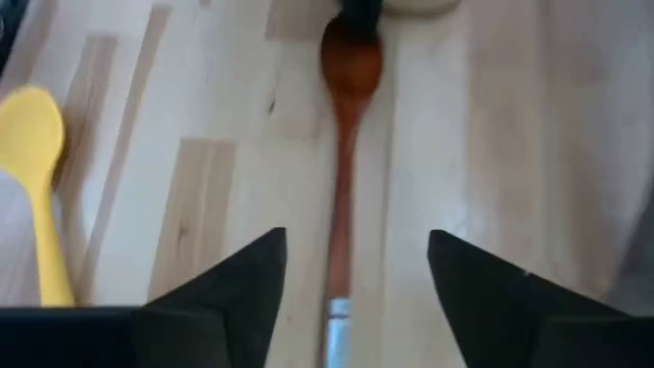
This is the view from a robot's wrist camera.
Between the surface at (291, 161) and the surface at (323, 34), what's the distance? (Unit: m) Answer in JSON. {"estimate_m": 0.091}
What's the z-distance of the surface at (291, 161) from the camera? (Unit: m) Answer in JSON. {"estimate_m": 0.204}
Find the real distance, not the image one, between the surface at (596, 123) and the surface at (538, 253). (Unit: m) Answer in JSON. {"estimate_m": 0.087}
The surface at (568, 27) — depth? (Unit: m) Answer in JSON. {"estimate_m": 0.213}
What's the depth to the surface at (323, 34)? (Unit: m) Answer in JSON. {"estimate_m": 0.224}
For this image, determine the depth of the surface at (479, 296). (Unit: m) Answer in JSON. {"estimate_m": 0.074}
